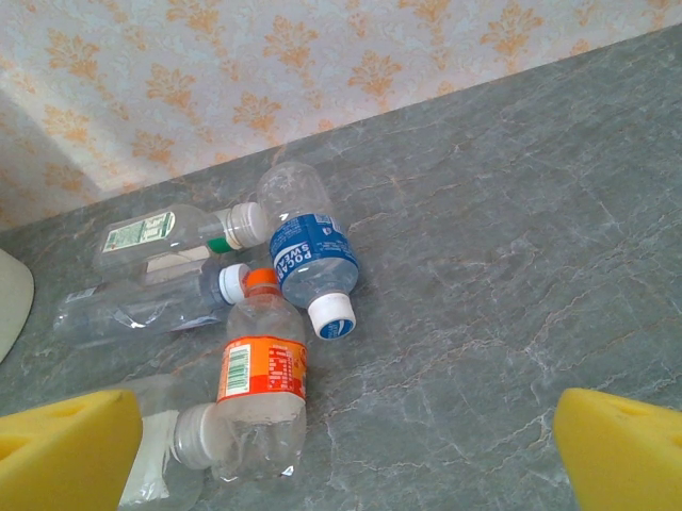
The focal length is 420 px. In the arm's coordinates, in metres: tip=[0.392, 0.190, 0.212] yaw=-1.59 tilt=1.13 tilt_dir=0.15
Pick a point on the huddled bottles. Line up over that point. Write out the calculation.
Huddled bottles: pixel (310, 257)
Where the gripper would land: (460, 503)
Gap right in the picture ~ -0.072 m
Gap up in the picture ~ 0.149 m
Picture right, in the arm's axes = (cos(yaw), sin(yaw)) = (cos(-1.59), sin(-1.59)) = (-0.019, -1.000)
Picture up, in the arm's axes = (-sin(yaw), cos(yaw)) = (1.000, -0.019)
Move = gap right * picture right + gap up * picture up = -0.072 * (-0.019, -1.000) + 0.149 * (1.000, -0.019) = (0.150, 0.069) m
Target = tip + move = (0.392, 0.190) + (0.150, 0.069) = (0.542, 0.259) m
Length of the move = sqrt(0.150**2 + 0.069**2) = 0.165 m
Lined up already (within 0.02 m)? 0.165 >= 0.02, so no
